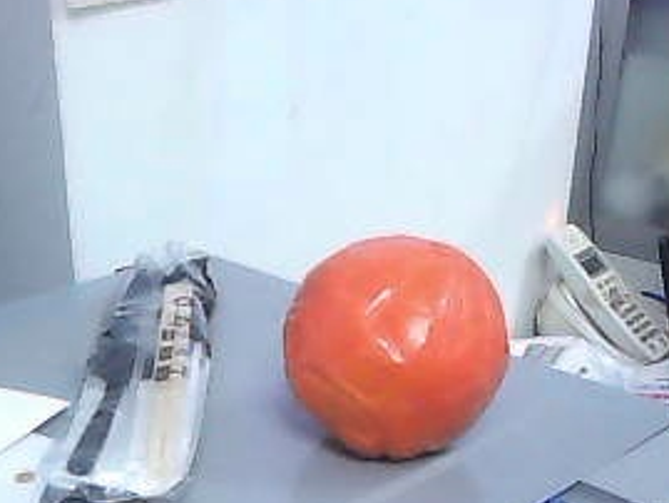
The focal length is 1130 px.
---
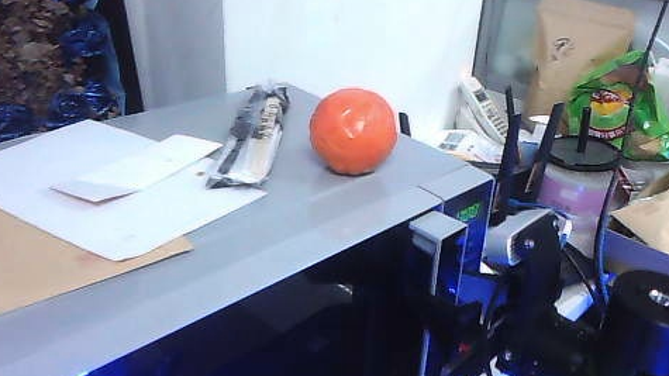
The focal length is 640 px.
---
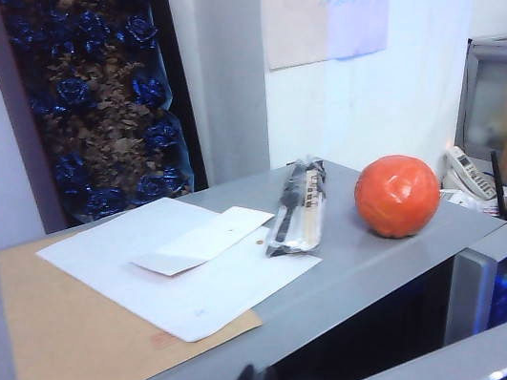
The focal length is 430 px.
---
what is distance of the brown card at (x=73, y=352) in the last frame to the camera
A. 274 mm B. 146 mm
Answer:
A.
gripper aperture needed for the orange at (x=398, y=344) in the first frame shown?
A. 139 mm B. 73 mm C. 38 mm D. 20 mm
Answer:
B.
